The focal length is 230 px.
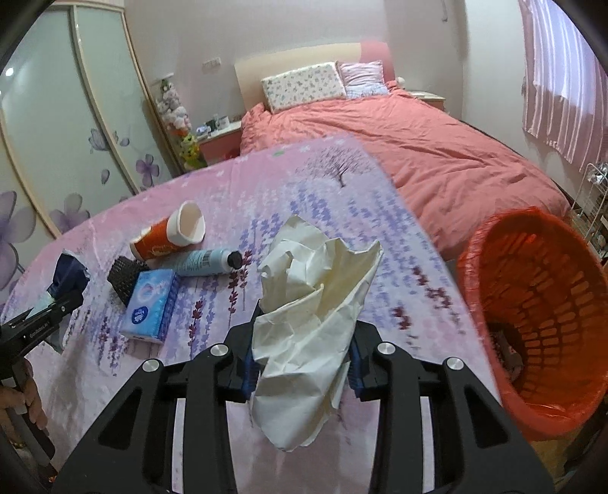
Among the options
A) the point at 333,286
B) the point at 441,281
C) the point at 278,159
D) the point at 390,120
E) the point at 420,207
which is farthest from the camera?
the point at 390,120

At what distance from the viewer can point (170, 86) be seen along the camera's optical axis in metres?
1.437

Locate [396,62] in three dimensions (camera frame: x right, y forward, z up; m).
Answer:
(0.955, 1.714, 1.908)

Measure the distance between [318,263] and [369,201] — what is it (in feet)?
0.563

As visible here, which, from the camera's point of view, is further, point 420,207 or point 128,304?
point 420,207

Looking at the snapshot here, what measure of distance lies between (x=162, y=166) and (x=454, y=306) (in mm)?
2328

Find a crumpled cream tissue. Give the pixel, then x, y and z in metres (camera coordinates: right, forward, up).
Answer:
(312, 303), at (0.003, 0.093, -0.023)

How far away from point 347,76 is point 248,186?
78.65 inches

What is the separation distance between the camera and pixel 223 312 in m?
0.183

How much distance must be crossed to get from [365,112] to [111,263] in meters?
1.650

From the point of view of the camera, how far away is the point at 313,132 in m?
1.194

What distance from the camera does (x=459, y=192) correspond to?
24.49 inches

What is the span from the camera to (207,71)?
154.4 centimetres

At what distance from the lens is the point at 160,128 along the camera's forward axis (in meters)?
1.728

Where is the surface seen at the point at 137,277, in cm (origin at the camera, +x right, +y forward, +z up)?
(-18.2, 20.7, -3.3)

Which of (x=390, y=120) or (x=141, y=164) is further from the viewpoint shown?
(x=141, y=164)

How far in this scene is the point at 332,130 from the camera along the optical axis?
1.191 m

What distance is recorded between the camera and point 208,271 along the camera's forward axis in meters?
0.207
